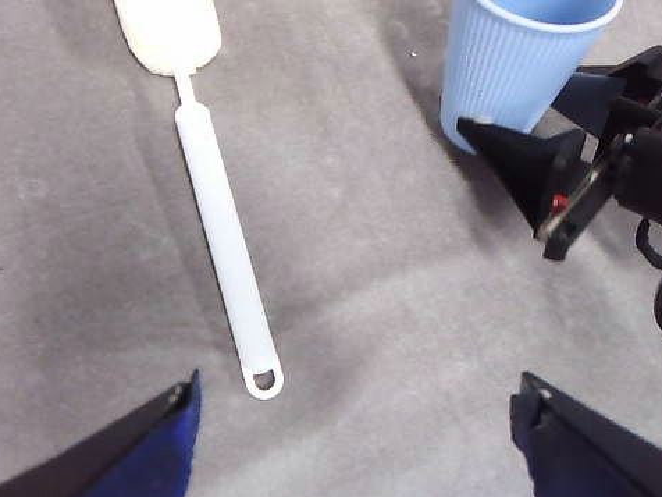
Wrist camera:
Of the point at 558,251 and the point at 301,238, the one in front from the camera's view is the point at 558,251.
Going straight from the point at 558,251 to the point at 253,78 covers 21.6 cm.
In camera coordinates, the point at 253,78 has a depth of 40.6 cm.
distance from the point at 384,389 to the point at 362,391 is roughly 1.3 cm
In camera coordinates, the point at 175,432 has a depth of 10.2 cm.
